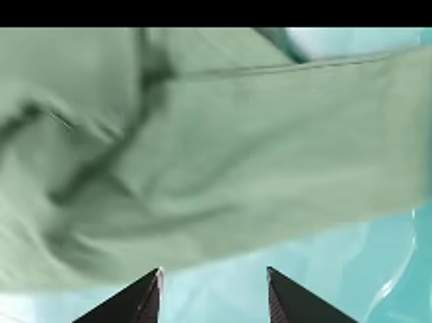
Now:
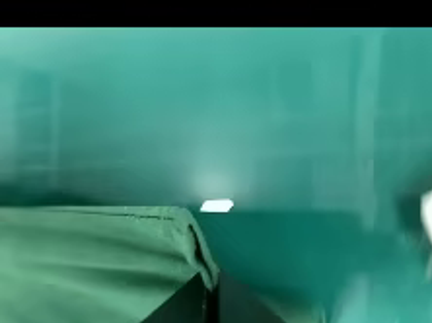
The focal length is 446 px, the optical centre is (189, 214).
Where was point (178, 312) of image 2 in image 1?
on the gripper
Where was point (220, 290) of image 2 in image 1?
on the gripper
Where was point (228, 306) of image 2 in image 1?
on the gripper
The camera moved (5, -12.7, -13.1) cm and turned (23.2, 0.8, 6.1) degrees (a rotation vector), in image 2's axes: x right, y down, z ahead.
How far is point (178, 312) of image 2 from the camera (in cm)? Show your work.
In image 1: it moves with the camera, so can't triangulate
Depth by eye ≈ 12.7 cm
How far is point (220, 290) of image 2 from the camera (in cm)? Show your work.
In image 1: it moves with the camera, so can't triangulate
Depth by eye ≈ 14.7 cm
